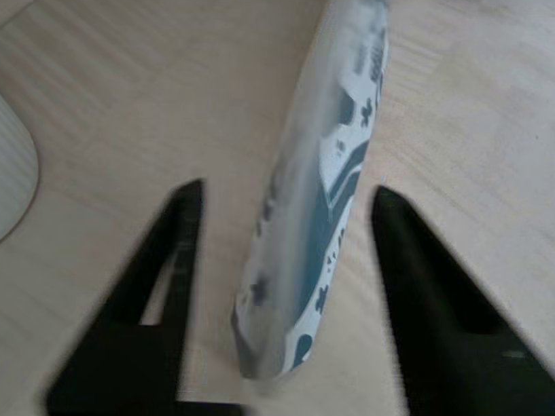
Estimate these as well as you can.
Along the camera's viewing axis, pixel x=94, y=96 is 24.1 centimetres out.
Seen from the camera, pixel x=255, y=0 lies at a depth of 27.8 centimetres.
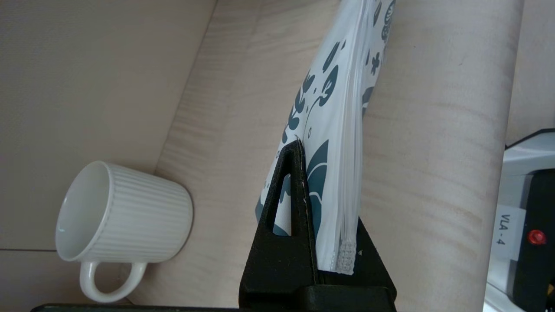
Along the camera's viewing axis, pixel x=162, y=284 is 30.7 centimetres out.
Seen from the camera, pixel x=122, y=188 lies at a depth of 24.6 centimetres.
